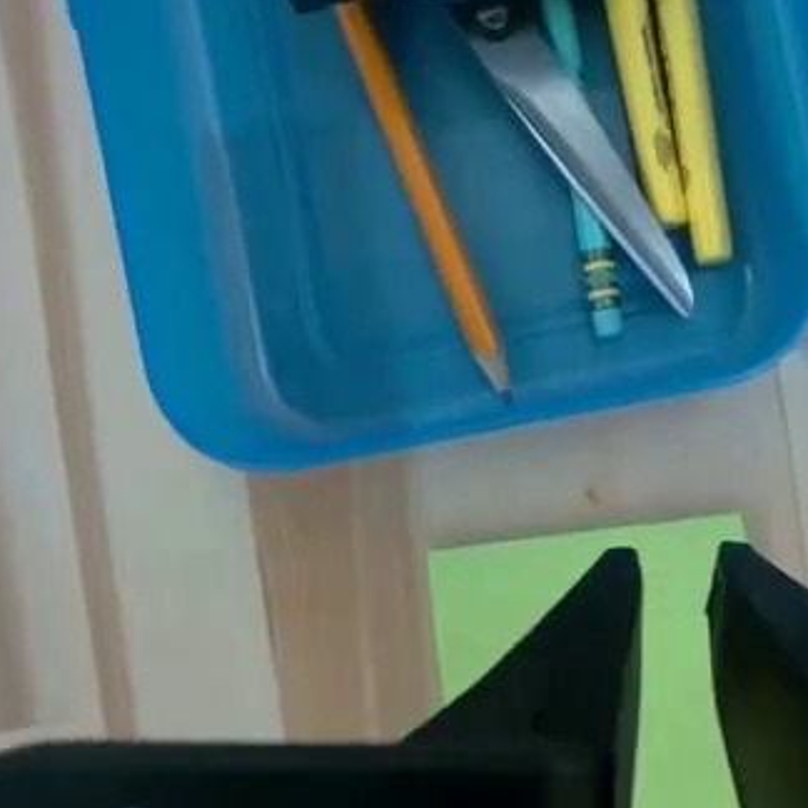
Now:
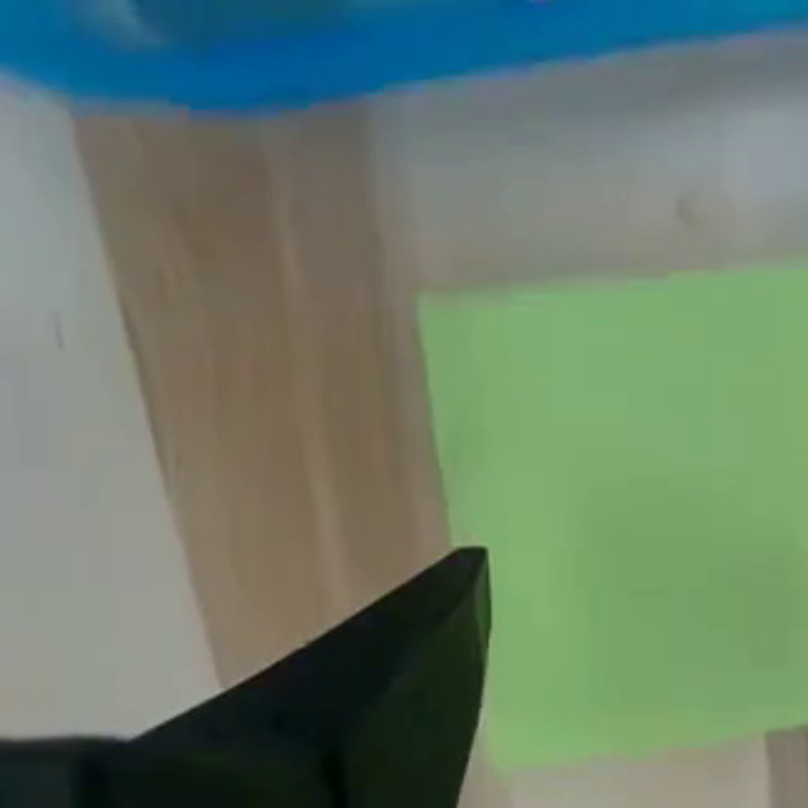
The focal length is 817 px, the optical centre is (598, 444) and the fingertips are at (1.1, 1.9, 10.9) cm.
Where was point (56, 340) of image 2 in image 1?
[221, 582]
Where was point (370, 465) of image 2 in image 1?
[396, 650]
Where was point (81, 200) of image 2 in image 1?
[245, 515]
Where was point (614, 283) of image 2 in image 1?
[549, 542]
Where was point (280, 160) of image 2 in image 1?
[356, 485]
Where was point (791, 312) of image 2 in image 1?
[664, 558]
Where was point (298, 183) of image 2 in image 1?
[364, 495]
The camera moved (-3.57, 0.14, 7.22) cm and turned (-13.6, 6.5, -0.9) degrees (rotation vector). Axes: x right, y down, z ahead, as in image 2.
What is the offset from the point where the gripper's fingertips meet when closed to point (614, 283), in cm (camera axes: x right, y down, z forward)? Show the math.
Match in image 1: (549, 542)
Lens distortion: small
Without the rotation = (549, 542) rotated by (13.6, -6.5, 0.9) degrees = (454, 345)
Shift in x = 454 - 614 = -160 px
Pixels from centre = 454 - 598 = -144 px
Depth = (focal length · move right - pixels from centre · move ahead) / shift = (817 · (-3.57) - (-144) · 7.22) / (-160) = (-2916.69 - (-1039.68)) / (-160) = -1877.01 / (-160) = 11.7 cm
Right of the camera = (x - centre x) · depth / focal length = (614 - 598) · 11.7 / 817 = 0.2 cm
Down from the camera = (y - centre y) · depth / focal length = (283 - 444) · 11.7 / 817 = -2.3 cm
From the fingertips = (right, down, depth) - fingertips = (0.2, -2.3, 11.7) - (1.1, 1.9, 10.9) = (-0.9, -4.2, 0.8) cm
Between the fingers? no
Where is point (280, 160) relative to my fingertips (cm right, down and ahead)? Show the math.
Match in image 1: (356, 485)
Lens distortion: small
Without the rotation = (356, 485) rotated by (13.6, -6.5, 0.9) degrees = (246, 282)
Shift in y = 282 - 160 = 122 px
Pixels from centre = 282 - 444 = -162 px
Depth = (focal length · move down - pixels from centre · move ahead) / shift = (817 · 0.14 - (-162) · 7.22) / 122 = (114.38 - (-1169.64)) / 122 = 1284.02 / 122 = 10.5 cm
Right of the camera = (x - centre x) · depth / focal length = (280 - 598) · 10.5 / 817 = -4.1 cm
Down from the camera = (y - centre y) · depth / focal length = (160 - 444) · 10.5 / 817 = -3.6 cm
From the fingertips = (right, down, depth) - fingertips = (-4.1, -3.6, 10.5) - (1.1, 1.9, 10.9) = (-5.2, -5.5, -0.4) cm
Between the fingers? no
